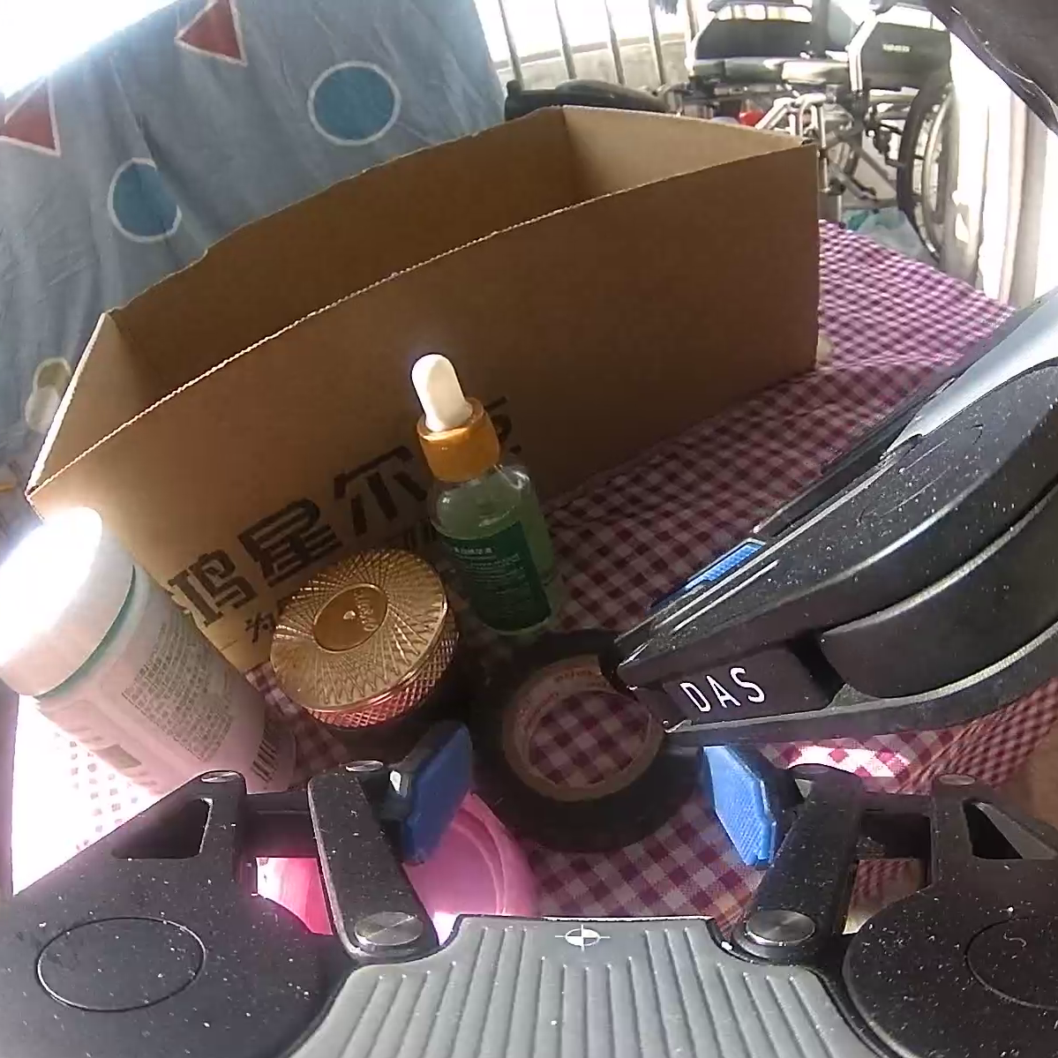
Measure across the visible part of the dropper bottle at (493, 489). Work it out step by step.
Actual size ≈ 2.7 cm
Endpoints: (431, 508), (530, 478)
Size in pixels = √((530 - 431)² + (508 - 478)²) = 103 px
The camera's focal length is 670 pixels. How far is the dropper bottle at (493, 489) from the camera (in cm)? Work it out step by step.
Depth = focal length · actual size / size in pixels = 670 · 2.7 / 103 = 17.6 cm
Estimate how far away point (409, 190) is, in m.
0.311
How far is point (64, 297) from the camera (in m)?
0.996
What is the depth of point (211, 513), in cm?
16.7
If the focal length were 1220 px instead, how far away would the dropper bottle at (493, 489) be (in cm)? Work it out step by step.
Depth = focal length · actual size / size in pixels = 1220 · 2.7 / 103 = 32.0 cm
